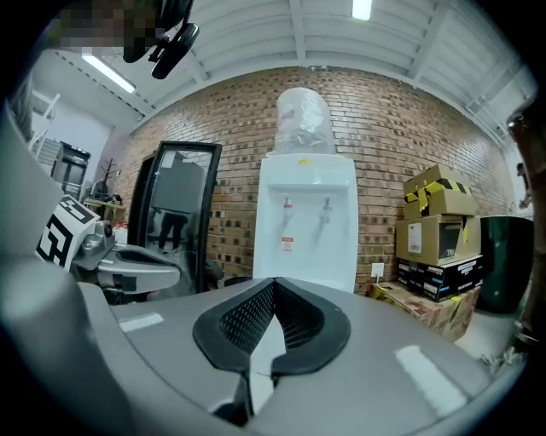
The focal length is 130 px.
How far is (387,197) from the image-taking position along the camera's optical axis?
0.671 m

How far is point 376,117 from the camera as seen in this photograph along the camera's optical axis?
730mm

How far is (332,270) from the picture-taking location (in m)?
0.342

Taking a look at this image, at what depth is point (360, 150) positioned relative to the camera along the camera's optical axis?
739 mm

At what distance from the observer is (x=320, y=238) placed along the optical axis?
36.4 cm

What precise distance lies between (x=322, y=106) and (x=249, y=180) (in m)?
0.611

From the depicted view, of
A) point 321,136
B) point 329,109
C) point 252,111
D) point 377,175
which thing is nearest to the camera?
point 321,136

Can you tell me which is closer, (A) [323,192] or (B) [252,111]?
(A) [323,192]

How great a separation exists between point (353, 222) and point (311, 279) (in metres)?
0.206

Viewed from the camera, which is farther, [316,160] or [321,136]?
[321,136]

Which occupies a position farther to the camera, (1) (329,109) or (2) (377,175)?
(1) (329,109)

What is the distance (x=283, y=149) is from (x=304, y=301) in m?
0.484

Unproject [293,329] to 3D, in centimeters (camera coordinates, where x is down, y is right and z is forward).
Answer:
(8.0, 1.3, 7.3)

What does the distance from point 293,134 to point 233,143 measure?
0.702 meters

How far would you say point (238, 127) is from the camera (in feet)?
3.109

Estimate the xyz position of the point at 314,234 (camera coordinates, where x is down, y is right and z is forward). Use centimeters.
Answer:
(5.7, 11.7, 37.0)

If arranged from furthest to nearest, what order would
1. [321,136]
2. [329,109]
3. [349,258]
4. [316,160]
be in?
[329,109]
[321,136]
[316,160]
[349,258]

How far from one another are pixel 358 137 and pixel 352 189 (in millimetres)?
745

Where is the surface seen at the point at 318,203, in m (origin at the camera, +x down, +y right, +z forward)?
(-0.038, 0.133, 0.378)

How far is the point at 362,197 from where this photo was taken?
707 mm

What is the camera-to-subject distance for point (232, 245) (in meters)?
0.824

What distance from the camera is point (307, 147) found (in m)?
0.417

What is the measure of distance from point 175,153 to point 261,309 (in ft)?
2.727
